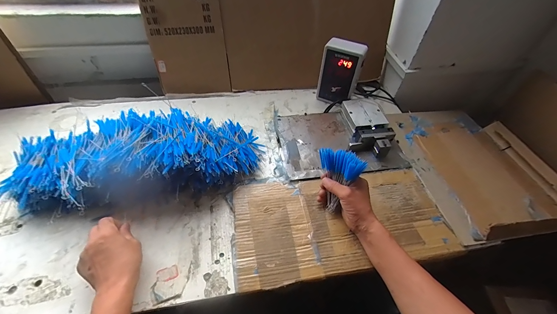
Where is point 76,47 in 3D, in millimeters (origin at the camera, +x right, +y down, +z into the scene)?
(-626, -337, 757)

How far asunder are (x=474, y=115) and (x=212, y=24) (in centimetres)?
97.3

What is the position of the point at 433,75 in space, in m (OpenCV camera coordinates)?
(0.559, -0.295, 0.882)

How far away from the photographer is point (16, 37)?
69.9 centimetres

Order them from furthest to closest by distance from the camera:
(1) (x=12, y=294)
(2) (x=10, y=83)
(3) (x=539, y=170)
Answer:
(2) (x=10, y=83) → (3) (x=539, y=170) → (1) (x=12, y=294)

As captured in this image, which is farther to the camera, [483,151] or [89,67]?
[89,67]

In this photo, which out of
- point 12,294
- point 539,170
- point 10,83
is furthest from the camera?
point 10,83

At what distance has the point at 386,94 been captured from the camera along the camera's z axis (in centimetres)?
82.1

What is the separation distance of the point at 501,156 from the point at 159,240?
916 millimetres

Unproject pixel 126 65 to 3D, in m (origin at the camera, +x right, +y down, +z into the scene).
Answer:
(-0.510, -0.307, 0.818)

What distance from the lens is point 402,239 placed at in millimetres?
515

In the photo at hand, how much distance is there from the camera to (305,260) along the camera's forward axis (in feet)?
1.542

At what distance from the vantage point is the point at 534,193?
2.034ft

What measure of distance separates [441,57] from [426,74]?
0.140 meters

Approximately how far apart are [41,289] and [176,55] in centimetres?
64.7

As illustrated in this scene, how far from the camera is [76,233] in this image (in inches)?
19.38

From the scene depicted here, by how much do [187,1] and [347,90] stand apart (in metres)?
0.522

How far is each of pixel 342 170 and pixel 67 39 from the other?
87.9 centimetres

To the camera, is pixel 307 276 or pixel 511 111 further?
pixel 511 111

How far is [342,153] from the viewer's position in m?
0.493

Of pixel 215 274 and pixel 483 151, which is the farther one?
pixel 483 151

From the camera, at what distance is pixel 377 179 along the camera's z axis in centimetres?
60.5

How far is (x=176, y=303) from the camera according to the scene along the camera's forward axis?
0.421 metres
